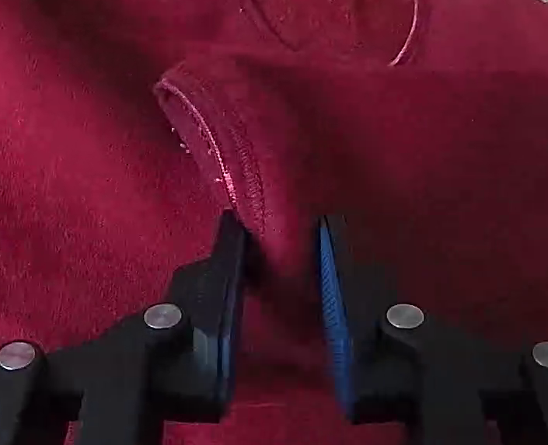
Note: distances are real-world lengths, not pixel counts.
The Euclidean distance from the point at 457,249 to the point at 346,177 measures 2.1in.
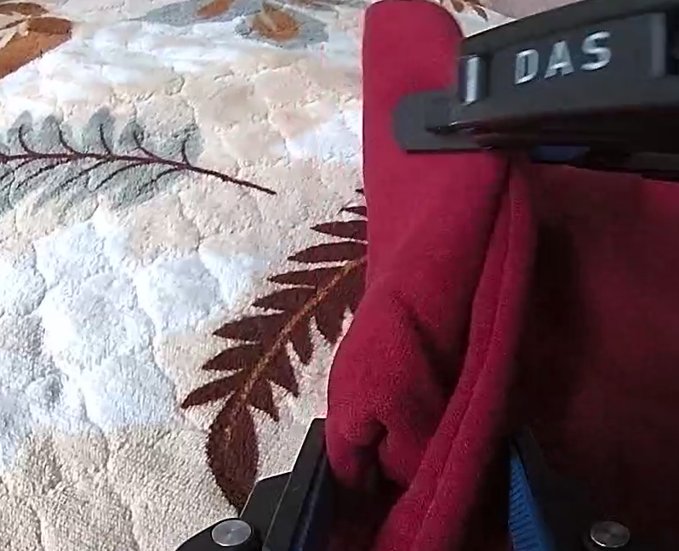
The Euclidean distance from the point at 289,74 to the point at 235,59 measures 1.2in.
